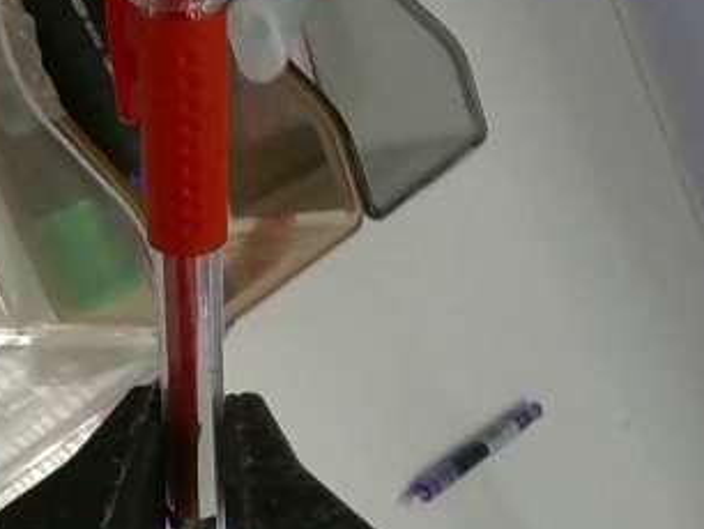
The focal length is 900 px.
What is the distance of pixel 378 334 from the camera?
39.2cm

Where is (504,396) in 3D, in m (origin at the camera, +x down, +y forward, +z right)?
(0.068, 0.472, 0.077)

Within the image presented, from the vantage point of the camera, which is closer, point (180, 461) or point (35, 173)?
point (180, 461)

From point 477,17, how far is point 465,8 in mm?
10

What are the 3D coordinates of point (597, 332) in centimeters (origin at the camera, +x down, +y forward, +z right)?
(4.1, 56.1, 14.5)

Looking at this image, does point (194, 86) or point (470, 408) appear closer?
point (194, 86)

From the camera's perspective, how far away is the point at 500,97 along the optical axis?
48.5 centimetres

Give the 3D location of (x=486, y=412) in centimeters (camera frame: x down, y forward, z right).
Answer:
(7.4, 45.8, 6.6)

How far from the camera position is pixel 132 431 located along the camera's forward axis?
116mm

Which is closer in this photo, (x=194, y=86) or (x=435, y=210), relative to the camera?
(x=194, y=86)

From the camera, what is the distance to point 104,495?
0.09 meters

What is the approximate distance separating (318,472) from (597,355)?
259mm

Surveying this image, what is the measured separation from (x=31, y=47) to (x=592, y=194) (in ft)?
1.35

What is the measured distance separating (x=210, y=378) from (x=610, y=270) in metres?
0.49

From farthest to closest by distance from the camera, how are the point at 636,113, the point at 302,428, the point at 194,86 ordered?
the point at 636,113 → the point at 302,428 → the point at 194,86

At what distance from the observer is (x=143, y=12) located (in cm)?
9.2

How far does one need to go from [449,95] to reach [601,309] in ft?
0.89

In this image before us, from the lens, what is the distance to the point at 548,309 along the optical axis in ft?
1.69

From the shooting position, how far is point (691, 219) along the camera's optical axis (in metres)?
0.69

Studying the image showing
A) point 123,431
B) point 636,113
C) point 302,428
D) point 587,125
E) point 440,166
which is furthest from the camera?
point 636,113

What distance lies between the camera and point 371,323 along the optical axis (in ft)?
1.27

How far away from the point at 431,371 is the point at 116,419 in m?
0.31

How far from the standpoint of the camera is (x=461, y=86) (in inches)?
13.31
